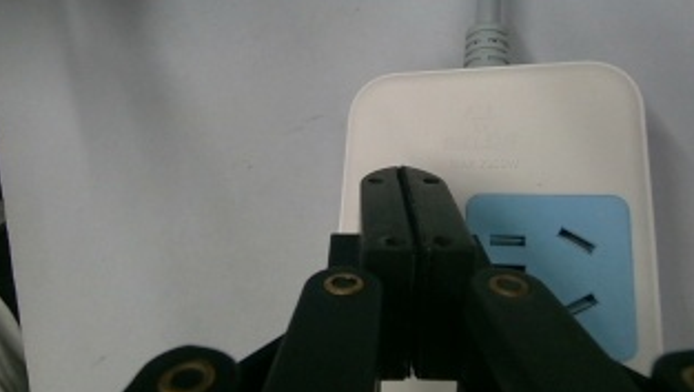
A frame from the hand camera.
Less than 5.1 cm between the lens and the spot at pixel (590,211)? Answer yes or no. no
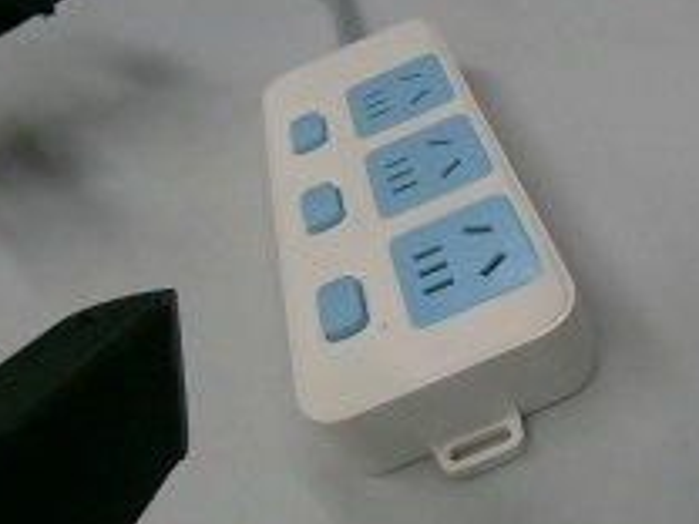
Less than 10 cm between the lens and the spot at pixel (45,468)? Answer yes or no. yes
